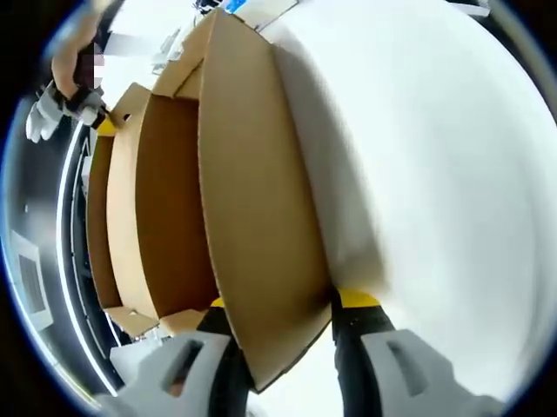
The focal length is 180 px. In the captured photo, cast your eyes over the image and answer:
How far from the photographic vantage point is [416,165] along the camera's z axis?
8.9 cm

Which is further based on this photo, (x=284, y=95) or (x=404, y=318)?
(x=284, y=95)

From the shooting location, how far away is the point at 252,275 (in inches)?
2.96

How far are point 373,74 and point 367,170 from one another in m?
0.077

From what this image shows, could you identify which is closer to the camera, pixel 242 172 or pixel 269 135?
pixel 242 172

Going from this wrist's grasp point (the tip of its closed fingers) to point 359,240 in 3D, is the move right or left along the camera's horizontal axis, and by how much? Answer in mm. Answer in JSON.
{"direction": "right", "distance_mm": 48}

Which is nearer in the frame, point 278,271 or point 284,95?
point 278,271

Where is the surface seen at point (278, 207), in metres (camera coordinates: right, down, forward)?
(-0.006, -0.002, 0.103)

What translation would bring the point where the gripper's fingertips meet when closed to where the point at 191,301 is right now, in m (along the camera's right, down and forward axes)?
(-0.104, 0.047, 0.036)

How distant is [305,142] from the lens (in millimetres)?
135

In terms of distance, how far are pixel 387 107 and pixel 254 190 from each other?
0.102m

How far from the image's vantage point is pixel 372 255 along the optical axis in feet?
0.354

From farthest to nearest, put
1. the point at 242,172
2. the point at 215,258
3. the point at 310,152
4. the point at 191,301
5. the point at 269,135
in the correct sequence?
the point at 191,301 → the point at 310,152 → the point at 269,135 → the point at 242,172 → the point at 215,258

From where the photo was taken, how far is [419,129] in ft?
0.278

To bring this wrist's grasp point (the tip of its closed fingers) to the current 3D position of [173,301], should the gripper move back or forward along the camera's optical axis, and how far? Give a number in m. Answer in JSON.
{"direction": "forward", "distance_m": 0.022}

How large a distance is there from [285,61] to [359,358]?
9.05 inches

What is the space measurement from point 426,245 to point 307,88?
148 millimetres

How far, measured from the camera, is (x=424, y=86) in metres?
0.077

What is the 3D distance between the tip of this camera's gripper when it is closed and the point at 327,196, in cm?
6.7

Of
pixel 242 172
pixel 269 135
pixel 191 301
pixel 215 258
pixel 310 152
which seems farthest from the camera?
pixel 191 301

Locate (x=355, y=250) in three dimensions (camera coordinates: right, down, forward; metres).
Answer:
(0.044, 0.026, 0.114)

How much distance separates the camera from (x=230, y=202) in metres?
0.075

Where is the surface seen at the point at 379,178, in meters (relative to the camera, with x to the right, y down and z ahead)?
(0.056, -0.020, 0.104)

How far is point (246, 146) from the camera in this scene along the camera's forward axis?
0.091 m

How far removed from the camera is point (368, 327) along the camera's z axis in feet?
0.202

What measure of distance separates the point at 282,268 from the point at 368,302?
51mm

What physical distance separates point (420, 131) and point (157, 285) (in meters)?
0.254
